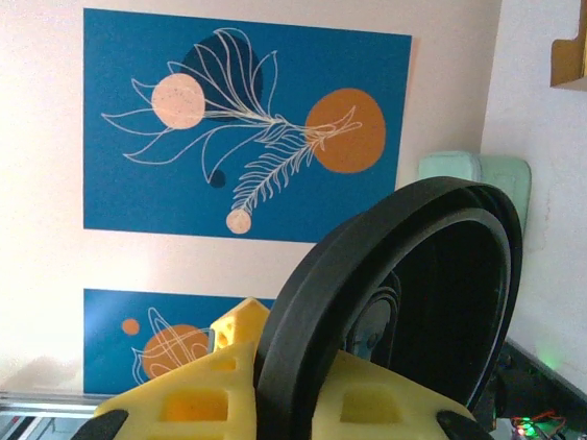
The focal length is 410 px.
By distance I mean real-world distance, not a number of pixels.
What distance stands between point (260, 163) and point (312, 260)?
28.82 inches

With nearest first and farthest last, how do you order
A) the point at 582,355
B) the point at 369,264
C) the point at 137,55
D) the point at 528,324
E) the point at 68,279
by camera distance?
the point at 369,264 < the point at 582,355 < the point at 528,324 < the point at 137,55 < the point at 68,279

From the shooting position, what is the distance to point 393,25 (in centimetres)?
77.7

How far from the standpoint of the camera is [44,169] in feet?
2.515

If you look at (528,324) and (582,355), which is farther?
(528,324)

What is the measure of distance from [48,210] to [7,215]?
0.081m

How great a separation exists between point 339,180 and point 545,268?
1.249ft

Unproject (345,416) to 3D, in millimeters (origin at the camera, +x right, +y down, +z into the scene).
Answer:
(9, 33, 69)

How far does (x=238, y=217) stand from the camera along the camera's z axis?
2.667ft

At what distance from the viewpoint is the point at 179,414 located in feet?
0.234

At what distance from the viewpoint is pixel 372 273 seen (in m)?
0.071

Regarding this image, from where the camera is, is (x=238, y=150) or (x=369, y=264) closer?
(x=369, y=264)

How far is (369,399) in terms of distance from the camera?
7.3cm

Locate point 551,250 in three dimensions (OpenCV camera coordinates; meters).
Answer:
(0.349, 0.042, 0.568)

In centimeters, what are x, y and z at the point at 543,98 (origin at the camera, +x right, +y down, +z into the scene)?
(36.0, -17.5, 60.0)

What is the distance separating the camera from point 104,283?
2.669ft

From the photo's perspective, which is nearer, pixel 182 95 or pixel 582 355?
pixel 582 355

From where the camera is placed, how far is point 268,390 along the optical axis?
0.229 feet

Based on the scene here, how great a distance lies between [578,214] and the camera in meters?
0.527

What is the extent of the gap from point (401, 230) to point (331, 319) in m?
0.022

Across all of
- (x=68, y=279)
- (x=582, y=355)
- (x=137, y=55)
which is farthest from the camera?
(x=68, y=279)

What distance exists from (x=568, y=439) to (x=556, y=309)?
0.508 ft

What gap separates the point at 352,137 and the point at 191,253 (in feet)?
1.297
